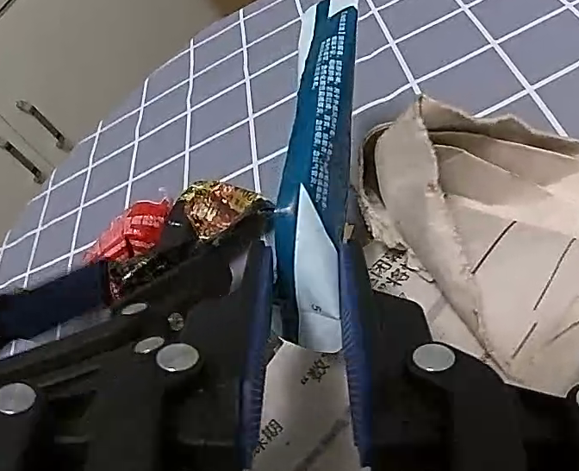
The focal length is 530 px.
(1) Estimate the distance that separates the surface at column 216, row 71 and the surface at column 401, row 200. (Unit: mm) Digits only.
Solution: 192
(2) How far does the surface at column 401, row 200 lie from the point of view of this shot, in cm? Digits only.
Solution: 14
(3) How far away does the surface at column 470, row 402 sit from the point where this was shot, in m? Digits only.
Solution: 0.07
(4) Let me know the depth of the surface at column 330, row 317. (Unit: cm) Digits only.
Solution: 12
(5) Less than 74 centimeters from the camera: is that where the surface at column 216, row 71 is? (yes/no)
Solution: yes
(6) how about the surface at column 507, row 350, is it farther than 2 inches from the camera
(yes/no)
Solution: yes
